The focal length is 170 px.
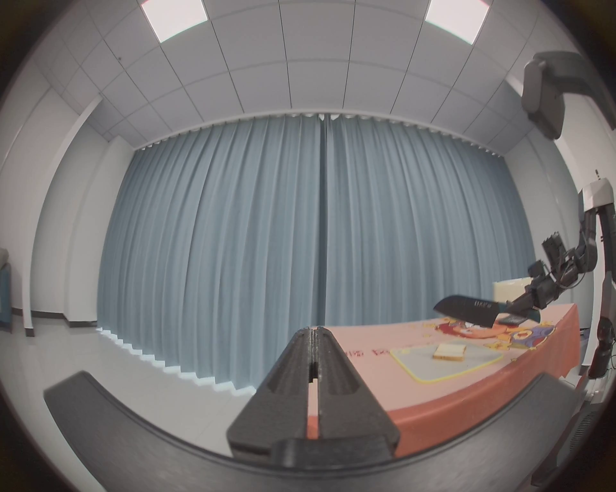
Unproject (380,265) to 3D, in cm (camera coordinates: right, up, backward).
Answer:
(57.1, -16.6, -125.6)

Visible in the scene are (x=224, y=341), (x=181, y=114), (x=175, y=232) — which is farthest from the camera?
(x=181, y=114)

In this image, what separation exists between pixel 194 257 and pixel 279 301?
2.887 ft

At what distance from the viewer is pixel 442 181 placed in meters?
1.451

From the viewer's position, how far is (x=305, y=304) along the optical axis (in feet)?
3.919

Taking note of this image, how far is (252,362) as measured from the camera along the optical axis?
3.759 feet

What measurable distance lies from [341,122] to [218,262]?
77.80 inches

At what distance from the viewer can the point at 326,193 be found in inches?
55.63

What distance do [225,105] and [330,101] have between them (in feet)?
4.186

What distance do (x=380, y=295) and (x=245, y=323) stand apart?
3.570 ft

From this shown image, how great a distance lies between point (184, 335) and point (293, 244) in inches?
50.58

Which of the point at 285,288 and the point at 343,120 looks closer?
the point at 285,288

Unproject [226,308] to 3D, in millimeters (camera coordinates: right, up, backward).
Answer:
(-669, -520, -1234)

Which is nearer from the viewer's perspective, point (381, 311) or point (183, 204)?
point (381, 311)

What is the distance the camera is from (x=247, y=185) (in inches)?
58.17

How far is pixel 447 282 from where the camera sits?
1.233 metres

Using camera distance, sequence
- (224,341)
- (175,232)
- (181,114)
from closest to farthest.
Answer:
(224,341) → (175,232) → (181,114)

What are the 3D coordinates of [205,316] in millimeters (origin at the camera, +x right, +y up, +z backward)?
(-865, -611, -1210)

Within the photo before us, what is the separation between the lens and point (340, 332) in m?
0.614

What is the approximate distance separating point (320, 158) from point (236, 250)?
3.860 ft

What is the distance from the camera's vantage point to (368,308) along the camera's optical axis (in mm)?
1218

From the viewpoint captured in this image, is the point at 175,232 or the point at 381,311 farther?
the point at 175,232

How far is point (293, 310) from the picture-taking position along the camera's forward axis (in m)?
1.196
